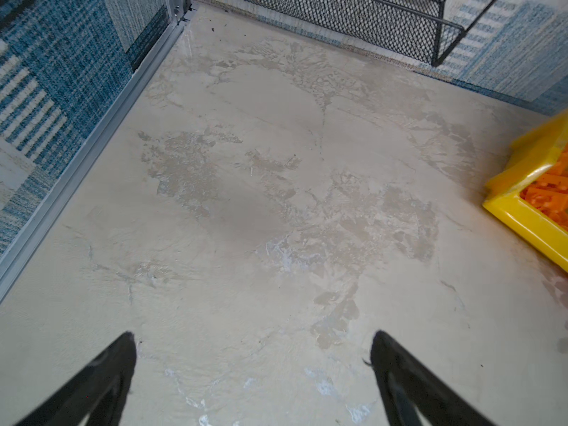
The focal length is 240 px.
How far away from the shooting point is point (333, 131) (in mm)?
348

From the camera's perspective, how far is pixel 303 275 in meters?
0.271

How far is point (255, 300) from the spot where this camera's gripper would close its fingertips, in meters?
0.163

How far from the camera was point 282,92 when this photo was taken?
0.355 metres

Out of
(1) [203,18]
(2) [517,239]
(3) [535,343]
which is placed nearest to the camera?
(3) [535,343]

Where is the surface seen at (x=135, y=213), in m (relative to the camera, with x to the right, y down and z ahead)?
(-0.172, 0.001, 0.255)

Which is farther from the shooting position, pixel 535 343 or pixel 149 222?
pixel 535 343

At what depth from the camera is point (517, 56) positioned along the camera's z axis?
40.6 centimetres

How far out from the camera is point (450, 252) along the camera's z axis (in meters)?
0.317

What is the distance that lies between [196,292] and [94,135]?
0.277 m

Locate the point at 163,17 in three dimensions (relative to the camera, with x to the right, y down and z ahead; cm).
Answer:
(-22.3, -33.9, 40.7)

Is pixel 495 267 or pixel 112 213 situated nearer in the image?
pixel 112 213

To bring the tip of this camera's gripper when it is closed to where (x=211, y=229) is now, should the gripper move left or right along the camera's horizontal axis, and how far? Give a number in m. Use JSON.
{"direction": "left", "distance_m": 0.071}

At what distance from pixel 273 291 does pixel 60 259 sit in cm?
22.6

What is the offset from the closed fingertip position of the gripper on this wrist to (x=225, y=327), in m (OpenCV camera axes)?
(-0.046, 0.060, 0.143)

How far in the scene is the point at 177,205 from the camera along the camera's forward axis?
26.7 centimetres

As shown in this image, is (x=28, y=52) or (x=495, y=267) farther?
(x=495, y=267)

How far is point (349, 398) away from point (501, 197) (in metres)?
0.267

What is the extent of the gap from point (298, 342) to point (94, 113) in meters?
0.405

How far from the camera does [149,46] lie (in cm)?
39.4

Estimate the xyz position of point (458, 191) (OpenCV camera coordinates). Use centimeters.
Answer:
(22.9, -2.7, 35.1)

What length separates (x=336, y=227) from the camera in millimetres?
299

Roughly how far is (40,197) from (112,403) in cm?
34.2

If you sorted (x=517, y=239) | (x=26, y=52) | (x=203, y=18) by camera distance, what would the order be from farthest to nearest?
(x=203, y=18), (x=517, y=239), (x=26, y=52)

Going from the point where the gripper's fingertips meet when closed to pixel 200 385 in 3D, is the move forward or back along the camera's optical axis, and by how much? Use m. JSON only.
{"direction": "forward", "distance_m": 0.123}

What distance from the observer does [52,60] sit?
0.239 metres

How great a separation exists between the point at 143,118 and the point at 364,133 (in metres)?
0.309
